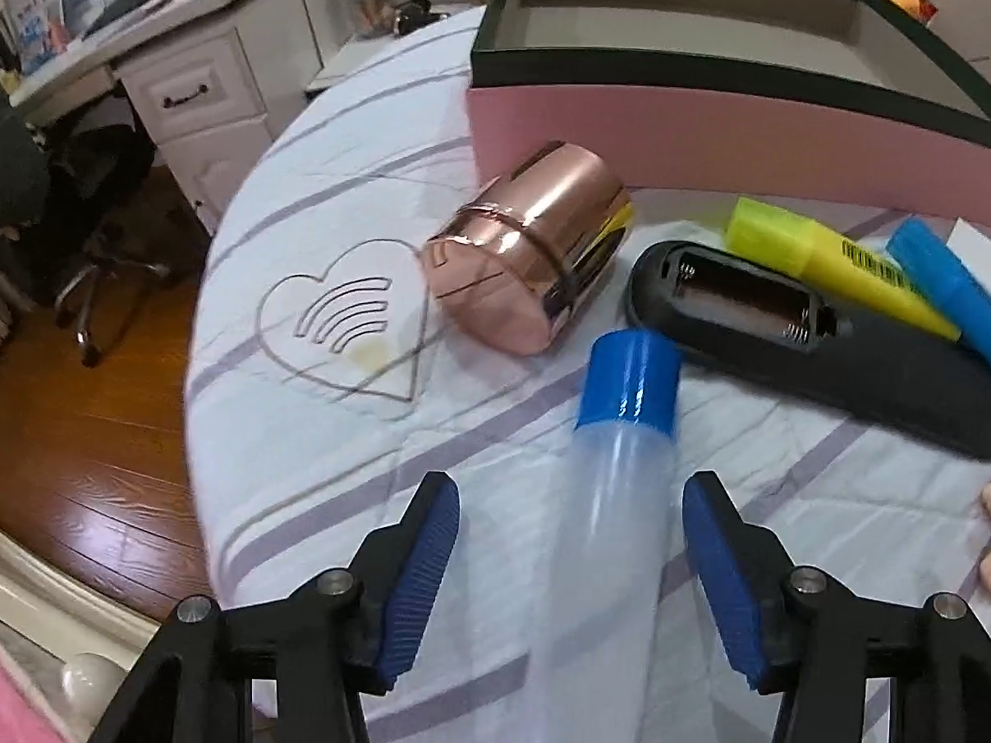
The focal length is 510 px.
Q: Which is horizontally closer to the image's right edge, the black remote or the rose-gold cylinder at pixel (529, 248)?
A: the black remote
Q: Suppose the photo is turned upside down. Does the yellow highlighter at pixel (833, 264) end up nearer the bottom than the blue cap at pixel (629, 384)?
A: yes
Q: If the yellow highlighter at pixel (833, 264) had been mistakenly moved to exactly where the rose-gold cylinder at pixel (529, 248) is, which way would it need to go back in the image, right or left?
A: right
Q: Would the blue highlighter at pixel (965, 305) get closer to the centre if the camera's view shifted left?
A: no
Q: The blue highlighter at pixel (965, 305) would end up on which side, left or right, if the picture were turned through 360°?
A: right
Q: Suppose something hits the blue cap at pixel (629, 384) on the side next to the yellow highlighter at pixel (833, 264). Does the blue cap at pixel (629, 384) move right or left in the image?
A: left
